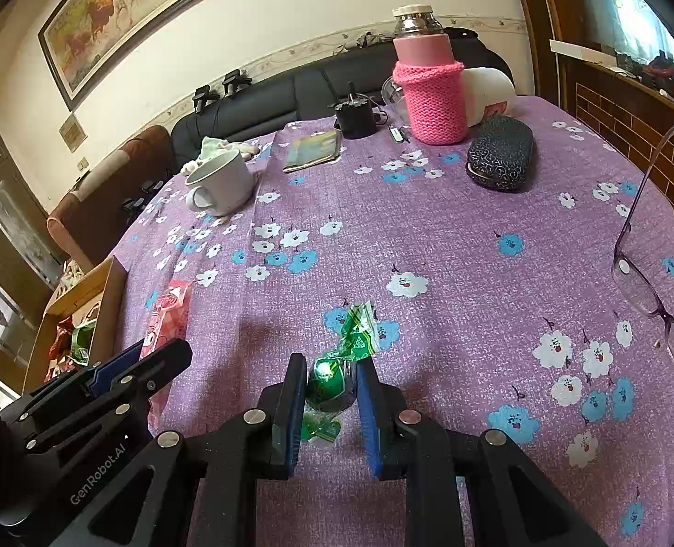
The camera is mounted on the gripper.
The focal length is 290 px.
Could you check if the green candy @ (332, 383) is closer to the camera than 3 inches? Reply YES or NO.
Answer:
NO
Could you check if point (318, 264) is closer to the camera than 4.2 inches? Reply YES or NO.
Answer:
NO
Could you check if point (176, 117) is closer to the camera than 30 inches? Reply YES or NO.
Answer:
NO
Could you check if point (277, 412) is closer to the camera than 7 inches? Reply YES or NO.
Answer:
YES
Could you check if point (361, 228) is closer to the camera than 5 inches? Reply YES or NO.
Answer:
NO
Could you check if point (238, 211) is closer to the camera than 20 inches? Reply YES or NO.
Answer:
YES
